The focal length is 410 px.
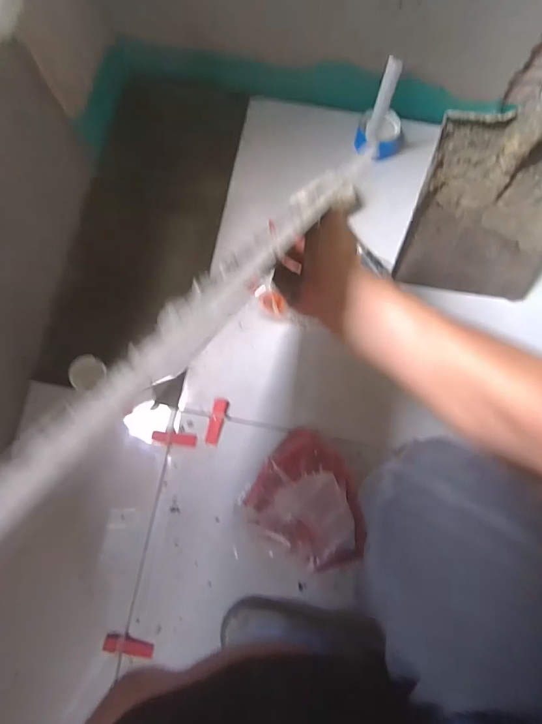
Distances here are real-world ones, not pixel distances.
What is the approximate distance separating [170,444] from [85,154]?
0.472 metres

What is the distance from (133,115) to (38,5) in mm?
167

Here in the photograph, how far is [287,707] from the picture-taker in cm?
35.6

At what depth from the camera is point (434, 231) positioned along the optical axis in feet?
2.145

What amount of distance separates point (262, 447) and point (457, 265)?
439 mm

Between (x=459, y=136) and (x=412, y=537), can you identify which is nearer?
(x=412, y=537)

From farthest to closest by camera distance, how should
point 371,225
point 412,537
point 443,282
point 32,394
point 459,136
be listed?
point 371,225
point 443,282
point 32,394
point 459,136
point 412,537

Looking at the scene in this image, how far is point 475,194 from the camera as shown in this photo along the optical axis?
23.85 inches

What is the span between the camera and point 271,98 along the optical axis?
753 mm

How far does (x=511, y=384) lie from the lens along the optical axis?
30.0 centimetres

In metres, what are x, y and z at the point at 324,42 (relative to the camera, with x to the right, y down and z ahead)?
(0.087, -0.516, 0.668)

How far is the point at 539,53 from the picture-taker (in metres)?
0.621

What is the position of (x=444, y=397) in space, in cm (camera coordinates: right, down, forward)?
(13.8, 2.8, 32.9)

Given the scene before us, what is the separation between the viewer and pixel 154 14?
635 mm

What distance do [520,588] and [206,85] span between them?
2.619ft

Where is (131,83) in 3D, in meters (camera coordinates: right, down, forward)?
(-0.221, -0.441, 0.654)

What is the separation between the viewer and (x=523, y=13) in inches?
22.07

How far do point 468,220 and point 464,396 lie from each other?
429mm

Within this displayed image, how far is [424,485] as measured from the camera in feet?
0.813

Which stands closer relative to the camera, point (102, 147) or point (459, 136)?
point (459, 136)

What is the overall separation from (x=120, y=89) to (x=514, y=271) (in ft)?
2.279

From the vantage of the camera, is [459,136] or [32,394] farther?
[32,394]

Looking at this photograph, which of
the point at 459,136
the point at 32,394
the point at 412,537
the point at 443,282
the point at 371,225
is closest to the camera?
the point at 412,537
